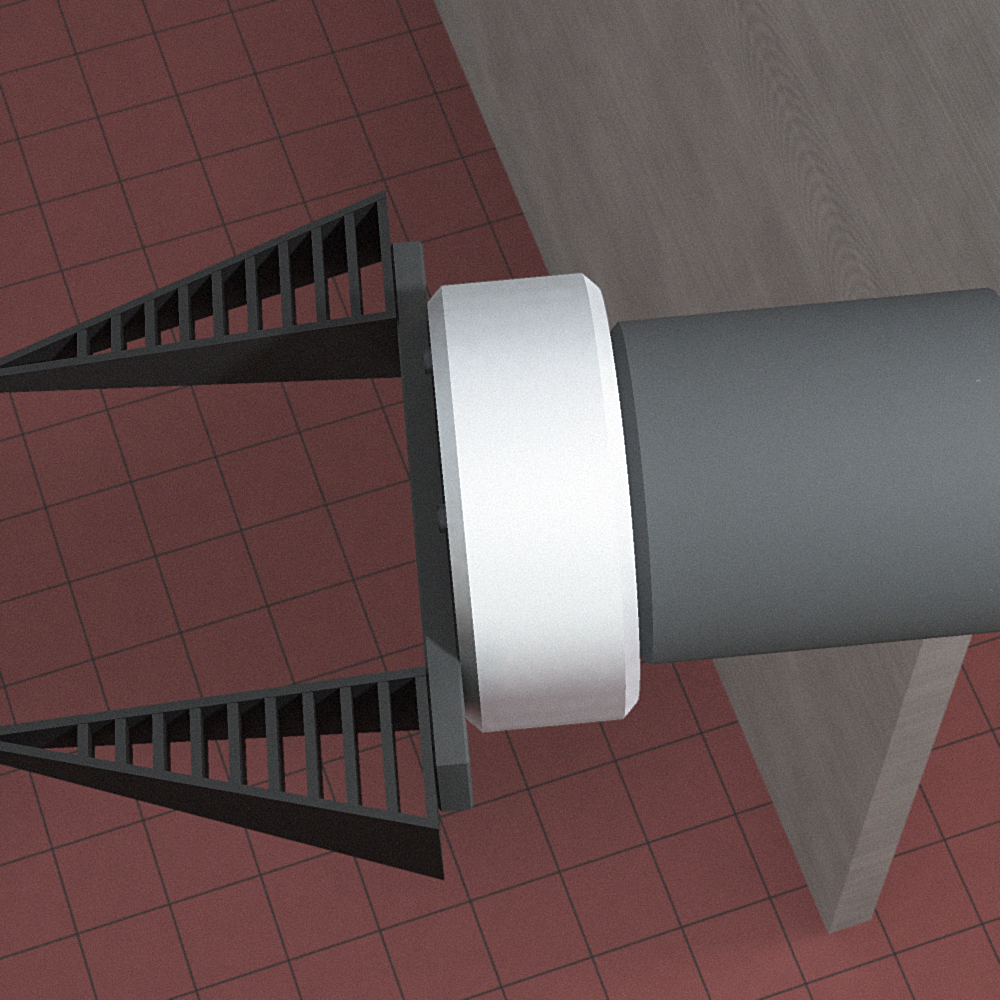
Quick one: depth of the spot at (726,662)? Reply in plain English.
Looks like 51.0 in.
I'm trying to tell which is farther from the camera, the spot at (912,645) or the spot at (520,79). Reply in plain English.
Farther: the spot at (520,79)
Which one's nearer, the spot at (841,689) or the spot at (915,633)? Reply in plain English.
Closer: the spot at (915,633)
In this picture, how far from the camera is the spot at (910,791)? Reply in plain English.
Maybe 44.5 in.
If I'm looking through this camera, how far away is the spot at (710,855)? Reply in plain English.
50.2 in.
